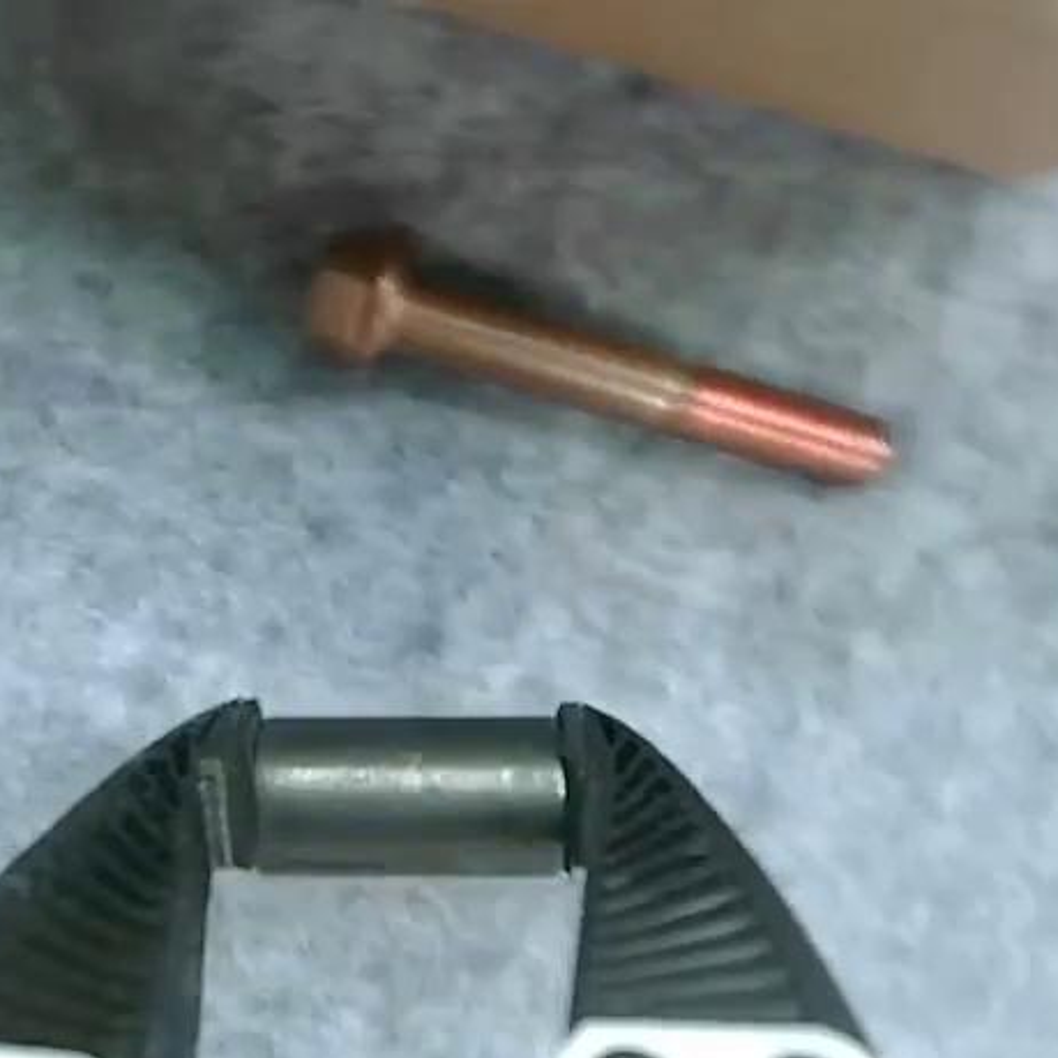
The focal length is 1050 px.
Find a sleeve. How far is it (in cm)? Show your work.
Position in the image: (404, 803)
Edges: (254, 796), (565, 796)
Size in pixels = 565 - 254 = 311 px
Actual size ≈ 3.2 cm
Distance from the camera = focal length · actual size / size in pixels = 1050 · 3.2 / 311 = 10.8 cm
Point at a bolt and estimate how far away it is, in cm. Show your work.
Position in the image: (584, 381)
Edges: (312, 279), (884, 425)
Size in pixels = √((884 - 312)² + (425 - 279)²) = 590 px
Actual size ≈ 7.2 cm
Distance from the camera = focal length · actual size / size in pixels = 1050 · 7.2 / 590 = 12.8 cm
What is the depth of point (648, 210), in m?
0.131
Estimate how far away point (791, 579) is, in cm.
13.8
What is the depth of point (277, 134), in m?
0.132
